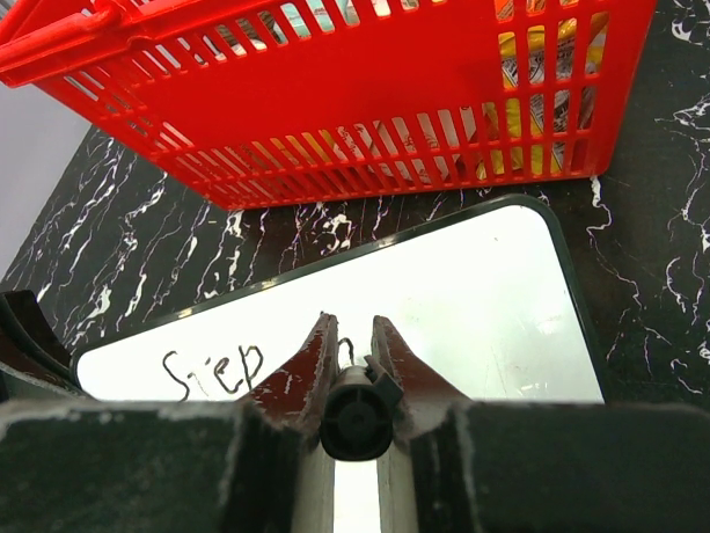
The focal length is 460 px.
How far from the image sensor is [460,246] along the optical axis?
8.64 inches

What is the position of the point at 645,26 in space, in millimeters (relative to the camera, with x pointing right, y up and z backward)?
(147, 121, -225)

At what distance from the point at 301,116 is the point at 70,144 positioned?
0.619 meters

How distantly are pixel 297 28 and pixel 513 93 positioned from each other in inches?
5.36

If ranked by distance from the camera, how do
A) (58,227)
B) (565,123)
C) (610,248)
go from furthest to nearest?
(58,227) > (610,248) > (565,123)

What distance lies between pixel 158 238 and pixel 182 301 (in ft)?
0.367

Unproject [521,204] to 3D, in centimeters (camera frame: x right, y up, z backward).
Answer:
(7.8, 2.9, -21.1)

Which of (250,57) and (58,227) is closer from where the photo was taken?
(250,57)

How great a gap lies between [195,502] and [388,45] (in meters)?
0.271

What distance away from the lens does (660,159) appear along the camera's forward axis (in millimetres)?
340

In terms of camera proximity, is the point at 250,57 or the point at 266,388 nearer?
the point at 266,388

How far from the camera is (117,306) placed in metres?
0.517

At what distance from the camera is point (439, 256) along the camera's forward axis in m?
0.223

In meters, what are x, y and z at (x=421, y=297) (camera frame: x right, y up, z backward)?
(0.033, -0.015, -0.227)

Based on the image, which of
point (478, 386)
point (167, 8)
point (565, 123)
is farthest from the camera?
point (565, 123)

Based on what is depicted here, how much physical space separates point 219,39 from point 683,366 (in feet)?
1.134

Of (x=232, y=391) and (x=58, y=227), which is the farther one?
(x=58, y=227)

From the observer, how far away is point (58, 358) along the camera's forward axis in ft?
1.007

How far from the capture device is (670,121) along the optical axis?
13.84 inches

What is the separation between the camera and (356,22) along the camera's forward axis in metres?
0.252

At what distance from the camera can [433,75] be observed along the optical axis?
27.6 cm

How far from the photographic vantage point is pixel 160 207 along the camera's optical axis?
573mm

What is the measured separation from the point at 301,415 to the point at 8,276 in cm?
75.0
